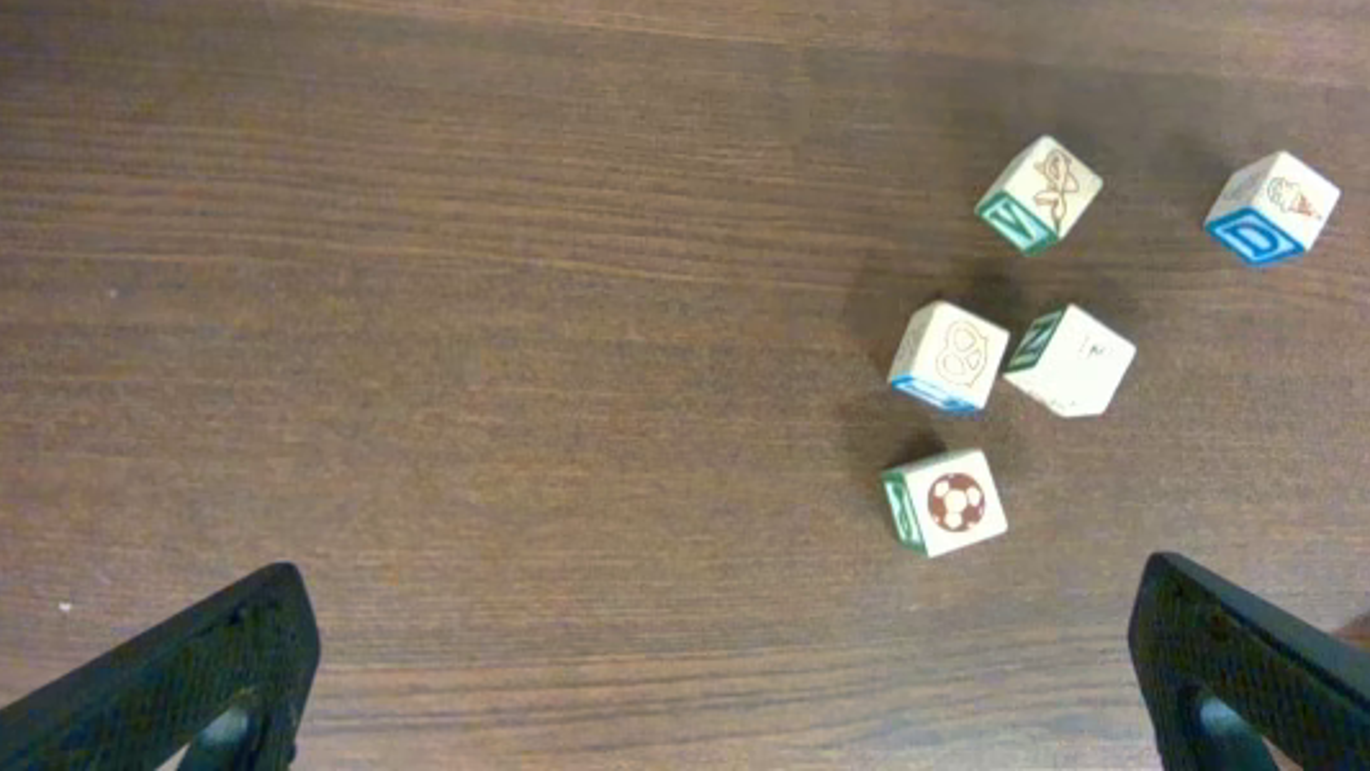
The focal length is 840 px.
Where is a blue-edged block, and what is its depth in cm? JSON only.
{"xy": [1245, 230], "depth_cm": 34.2}
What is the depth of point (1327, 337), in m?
0.357
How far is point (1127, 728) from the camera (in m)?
0.315
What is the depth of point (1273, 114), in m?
0.376
